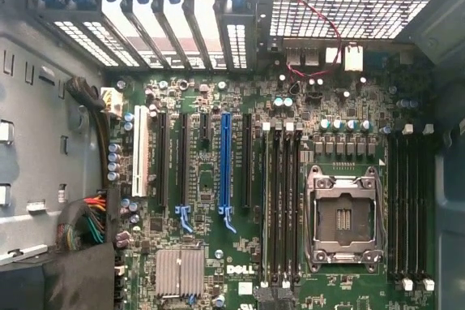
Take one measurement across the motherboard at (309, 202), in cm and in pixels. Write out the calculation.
Physical size ≈ 30.6 cm
Opposite edges: (120, 206), (432, 200)
Size in pixels = sqrt((432 - 120)^2 + (206 - 200)^2) = 312 px
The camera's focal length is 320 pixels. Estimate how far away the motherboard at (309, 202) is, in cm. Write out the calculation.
Depth = focal length * physical size / size in pixels = 320 * 30.6 / 312 = 31.4 cm
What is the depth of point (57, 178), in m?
0.246
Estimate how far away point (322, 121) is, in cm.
31.2
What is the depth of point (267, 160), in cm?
31.0
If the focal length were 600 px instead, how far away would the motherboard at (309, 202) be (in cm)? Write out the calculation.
Depth = focal length * physical size / size in pixels = 600 * 30.6 / 312 = 58.8 cm
